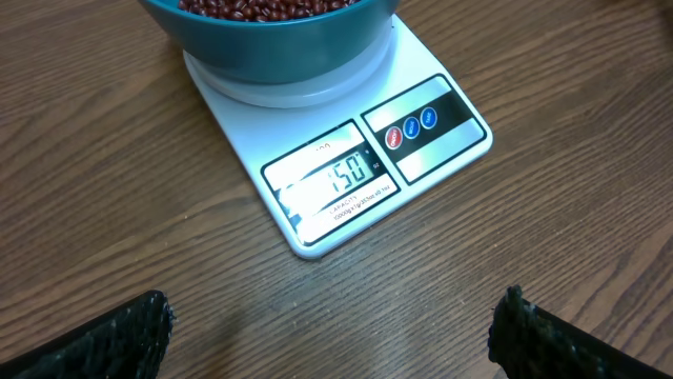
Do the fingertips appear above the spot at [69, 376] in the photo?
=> yes
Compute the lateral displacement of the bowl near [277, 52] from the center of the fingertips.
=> 2.8 cm left
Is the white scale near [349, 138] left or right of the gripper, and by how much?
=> 0.8 cm right
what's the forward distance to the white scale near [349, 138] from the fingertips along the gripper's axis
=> 13.6 cm
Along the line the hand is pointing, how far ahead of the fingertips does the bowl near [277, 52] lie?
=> 10.0 cm
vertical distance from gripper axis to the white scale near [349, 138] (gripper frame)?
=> 0.7 cm up
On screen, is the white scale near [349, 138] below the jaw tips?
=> no
